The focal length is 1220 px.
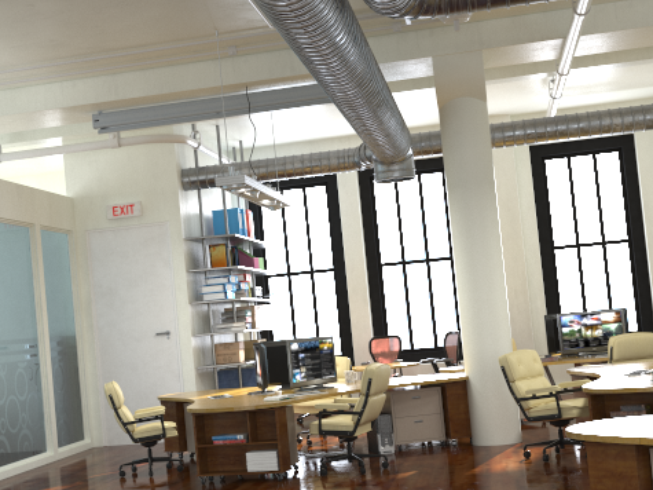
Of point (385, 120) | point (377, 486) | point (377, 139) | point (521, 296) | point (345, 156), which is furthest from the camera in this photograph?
point (521, 296)

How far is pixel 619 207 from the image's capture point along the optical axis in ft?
90.4

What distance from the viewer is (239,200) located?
19966 mm

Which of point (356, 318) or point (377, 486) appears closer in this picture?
point (377, 486)

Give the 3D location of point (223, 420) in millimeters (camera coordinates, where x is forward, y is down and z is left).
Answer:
(11850, 1713, 1012)

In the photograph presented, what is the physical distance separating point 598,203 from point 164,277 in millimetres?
7338

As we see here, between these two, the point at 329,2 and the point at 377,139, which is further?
the point at 377,139

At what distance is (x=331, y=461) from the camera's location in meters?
11.7

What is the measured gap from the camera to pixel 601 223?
19.9m

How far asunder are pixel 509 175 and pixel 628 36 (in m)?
6.47

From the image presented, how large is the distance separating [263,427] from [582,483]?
10.5 feet

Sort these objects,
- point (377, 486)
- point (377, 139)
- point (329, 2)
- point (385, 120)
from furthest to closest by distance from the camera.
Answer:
1. point (377, 139)
2. point (385, 120)
3. point (377, 486)
4. point (329, 2)

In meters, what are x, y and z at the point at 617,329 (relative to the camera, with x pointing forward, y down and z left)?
(15.67, 1.06, -3.58)

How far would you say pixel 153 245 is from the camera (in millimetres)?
16781

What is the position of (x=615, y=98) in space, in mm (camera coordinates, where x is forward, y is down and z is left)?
(19205, -2218, -4332)

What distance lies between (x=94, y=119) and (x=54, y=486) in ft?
14.2

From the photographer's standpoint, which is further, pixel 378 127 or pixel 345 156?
pixel 345 156

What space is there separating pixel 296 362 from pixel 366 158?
161 inches

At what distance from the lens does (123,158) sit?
55.3ft

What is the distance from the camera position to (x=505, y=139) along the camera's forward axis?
1579cm

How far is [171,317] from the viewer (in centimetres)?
1669

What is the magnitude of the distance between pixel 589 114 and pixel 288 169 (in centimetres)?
397

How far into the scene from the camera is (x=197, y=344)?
1691 cm
